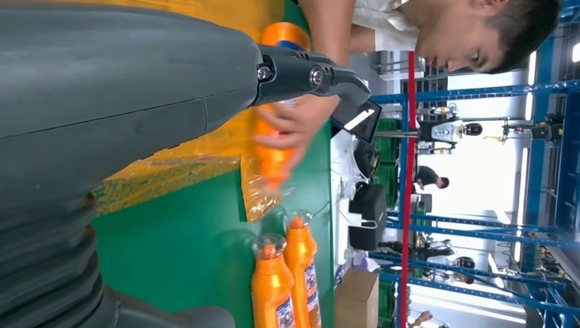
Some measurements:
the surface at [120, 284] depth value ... 31.1 cm.
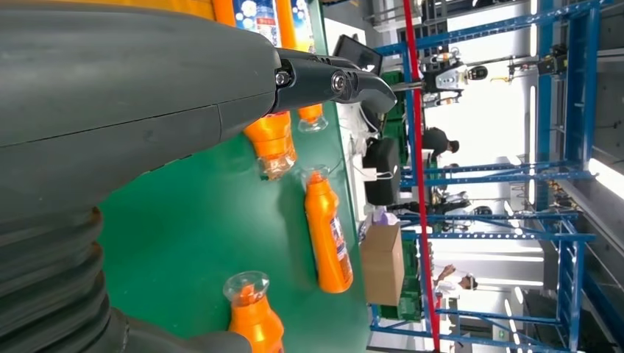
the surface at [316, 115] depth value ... 63.7 cm.
